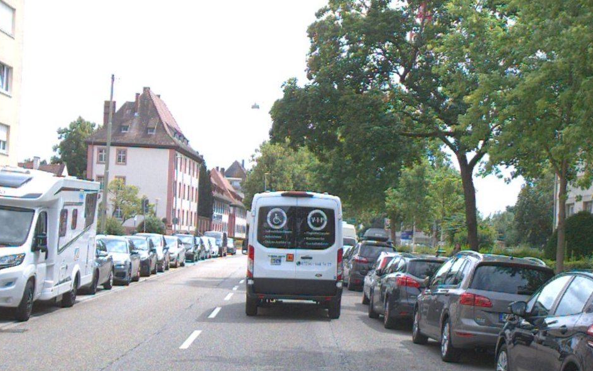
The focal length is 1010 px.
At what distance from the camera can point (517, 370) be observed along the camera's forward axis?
10.7 meters

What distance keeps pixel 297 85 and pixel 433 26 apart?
22.7 feet

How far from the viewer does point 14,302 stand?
60.4ft

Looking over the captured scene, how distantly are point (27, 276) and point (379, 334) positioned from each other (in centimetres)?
655

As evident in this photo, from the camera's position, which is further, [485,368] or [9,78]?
[9,78]

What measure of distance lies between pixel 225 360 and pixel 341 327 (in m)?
5.61

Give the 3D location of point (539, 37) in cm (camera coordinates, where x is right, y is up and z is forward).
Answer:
(620, 359, 2605)

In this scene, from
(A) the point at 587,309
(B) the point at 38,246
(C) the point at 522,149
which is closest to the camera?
(A) the point at 587,309

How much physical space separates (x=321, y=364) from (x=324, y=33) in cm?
2641

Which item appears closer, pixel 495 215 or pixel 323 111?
pixel 323 111

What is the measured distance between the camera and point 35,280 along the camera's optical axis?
19491mm

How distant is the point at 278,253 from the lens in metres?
20.0

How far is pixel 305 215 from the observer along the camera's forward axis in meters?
20.1

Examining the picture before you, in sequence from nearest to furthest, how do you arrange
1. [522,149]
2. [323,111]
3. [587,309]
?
1. [587,309]
2. [522,149]
3. [323,111]

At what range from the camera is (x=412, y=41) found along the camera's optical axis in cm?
4311

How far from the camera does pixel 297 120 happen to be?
126ft

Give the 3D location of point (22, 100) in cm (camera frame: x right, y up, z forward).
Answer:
(-1398, 408, 5204)

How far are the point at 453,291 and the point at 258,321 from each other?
566 centimetres

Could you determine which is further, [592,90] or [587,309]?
[592,90]

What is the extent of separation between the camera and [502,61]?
28.7 m

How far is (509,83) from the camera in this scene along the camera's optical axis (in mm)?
27133

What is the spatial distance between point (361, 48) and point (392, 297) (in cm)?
2351

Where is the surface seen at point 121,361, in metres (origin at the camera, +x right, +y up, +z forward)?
(-2.26, -2.16, 13.03)
